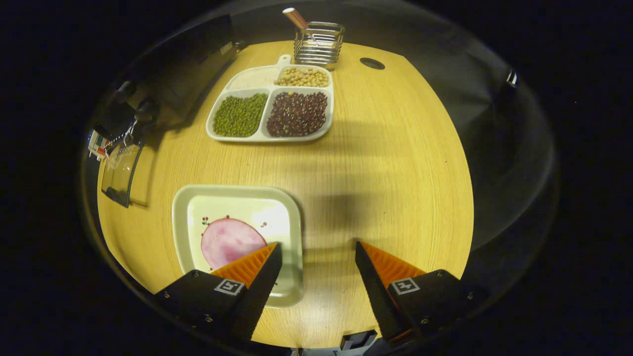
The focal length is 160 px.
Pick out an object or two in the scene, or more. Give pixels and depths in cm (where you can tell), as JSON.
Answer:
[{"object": "cream square plate", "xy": [292, 222], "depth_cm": 14.4}, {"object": "small bottle", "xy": [96, 143]}, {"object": "wooden table", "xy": [395, 173], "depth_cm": 16.6}, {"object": "wire holder", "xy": [318, 42]}, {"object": "oven", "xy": [173, 74]}]

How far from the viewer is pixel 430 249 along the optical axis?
5.82 inches

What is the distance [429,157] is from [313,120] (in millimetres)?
163

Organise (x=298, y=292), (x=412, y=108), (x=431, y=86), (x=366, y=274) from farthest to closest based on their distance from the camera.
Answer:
(x=431, y=86) > (x=412, y=108) > (x=298, y=292) > (x=366, y=274)

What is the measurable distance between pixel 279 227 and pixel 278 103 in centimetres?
15.7

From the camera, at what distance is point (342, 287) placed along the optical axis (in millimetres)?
134

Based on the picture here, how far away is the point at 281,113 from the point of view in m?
0.16

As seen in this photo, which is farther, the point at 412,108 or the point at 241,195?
the point at 412,108

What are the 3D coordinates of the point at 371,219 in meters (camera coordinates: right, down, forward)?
(0.055, 0.044, 0.153)

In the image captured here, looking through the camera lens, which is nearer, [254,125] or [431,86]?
[254,125]

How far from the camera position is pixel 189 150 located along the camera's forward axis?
0.16 meters

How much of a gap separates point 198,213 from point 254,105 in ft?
0.52

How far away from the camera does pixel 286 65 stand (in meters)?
0.18

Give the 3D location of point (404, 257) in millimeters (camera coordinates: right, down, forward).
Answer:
(101, 100, 145)

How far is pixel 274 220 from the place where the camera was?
146mm

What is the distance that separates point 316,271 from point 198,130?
0.25m

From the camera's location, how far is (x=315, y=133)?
0.15 meters

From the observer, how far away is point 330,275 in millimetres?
137
